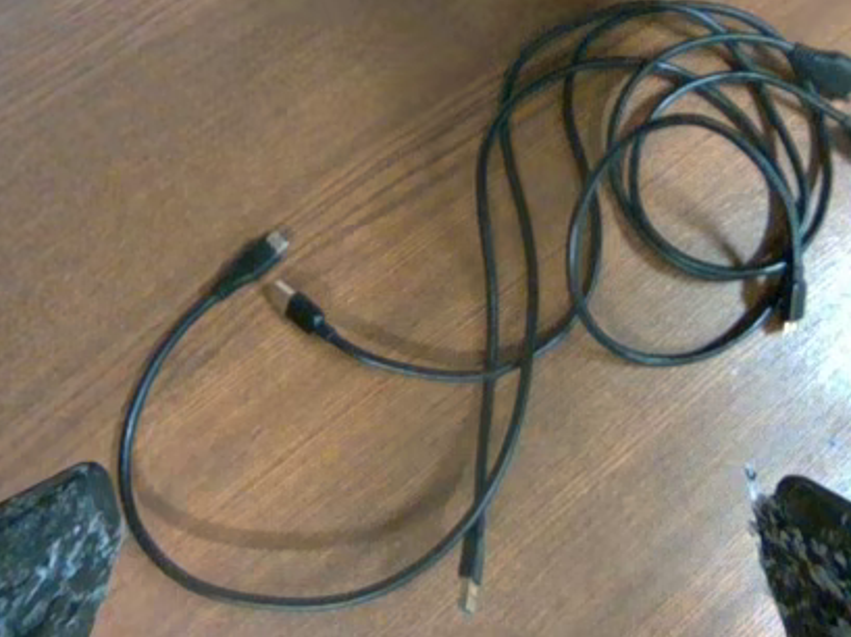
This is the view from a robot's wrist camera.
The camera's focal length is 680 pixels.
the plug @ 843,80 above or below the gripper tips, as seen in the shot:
Above
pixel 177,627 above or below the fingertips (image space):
Below
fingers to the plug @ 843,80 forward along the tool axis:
0.32 metres
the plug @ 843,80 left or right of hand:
Right
